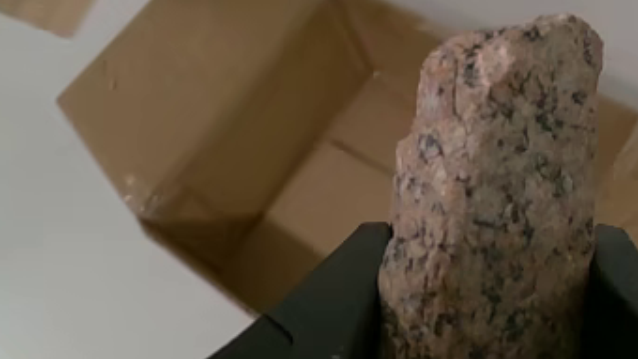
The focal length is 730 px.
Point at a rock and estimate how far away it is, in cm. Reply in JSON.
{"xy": [492, 218], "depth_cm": 7.9}
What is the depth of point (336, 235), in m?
0.509
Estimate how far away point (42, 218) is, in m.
0.583
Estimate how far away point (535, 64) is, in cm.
8.3
